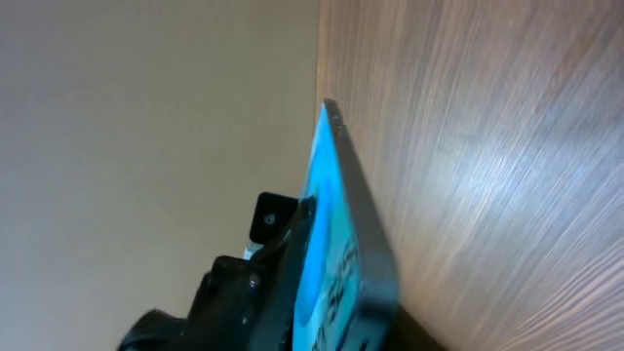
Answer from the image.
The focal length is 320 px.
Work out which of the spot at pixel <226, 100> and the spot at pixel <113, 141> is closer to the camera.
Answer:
the spot at pixel <113, 141>
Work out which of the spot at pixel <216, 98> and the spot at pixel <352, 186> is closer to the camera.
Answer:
the spot at pixel <352, 186>
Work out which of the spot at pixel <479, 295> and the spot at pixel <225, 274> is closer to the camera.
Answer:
the spot at pixel <225, 274>
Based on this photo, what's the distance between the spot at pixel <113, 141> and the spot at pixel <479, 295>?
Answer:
63 centimetres
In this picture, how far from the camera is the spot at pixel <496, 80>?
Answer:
37 centimetres
